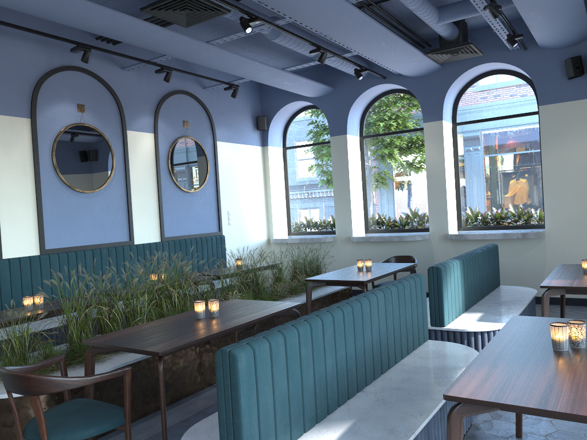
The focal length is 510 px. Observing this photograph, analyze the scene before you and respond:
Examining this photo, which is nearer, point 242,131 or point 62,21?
point 62,21

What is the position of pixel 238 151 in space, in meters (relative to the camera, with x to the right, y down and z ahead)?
(-0.95, -1.18, 8.74)

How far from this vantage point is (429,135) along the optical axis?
766 cm

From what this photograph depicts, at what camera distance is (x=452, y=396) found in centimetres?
188

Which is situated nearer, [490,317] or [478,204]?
[490,317]

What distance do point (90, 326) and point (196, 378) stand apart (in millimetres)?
965

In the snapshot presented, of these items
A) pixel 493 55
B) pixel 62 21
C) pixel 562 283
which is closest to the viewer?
pixel 562 283

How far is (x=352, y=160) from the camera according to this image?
8534 millimetres

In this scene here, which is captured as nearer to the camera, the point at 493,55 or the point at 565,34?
the point at 565,34

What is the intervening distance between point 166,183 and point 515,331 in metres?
5.62

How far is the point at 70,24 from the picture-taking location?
193 inches

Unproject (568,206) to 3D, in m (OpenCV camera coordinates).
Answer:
(3.63, -0.18, 6.69)

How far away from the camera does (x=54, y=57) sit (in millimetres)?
5958

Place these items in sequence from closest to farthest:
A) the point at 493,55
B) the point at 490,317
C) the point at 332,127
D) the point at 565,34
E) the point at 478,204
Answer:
1. the point at 490,317
2. the point at 565,34
3. the point at 493,55
4. the point at 478,204
5. the point at 332,127

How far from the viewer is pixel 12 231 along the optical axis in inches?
215

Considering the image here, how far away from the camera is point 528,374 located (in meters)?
2.06

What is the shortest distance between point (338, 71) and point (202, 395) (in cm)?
595

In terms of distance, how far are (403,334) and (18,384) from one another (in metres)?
2.25

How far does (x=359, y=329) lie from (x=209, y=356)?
198 cm

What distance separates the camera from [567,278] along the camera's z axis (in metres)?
4.37

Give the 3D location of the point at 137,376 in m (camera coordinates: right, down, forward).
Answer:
(-1.14, 1.15, 3.74)

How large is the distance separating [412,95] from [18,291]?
6295mm

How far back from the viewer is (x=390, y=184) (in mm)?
8568
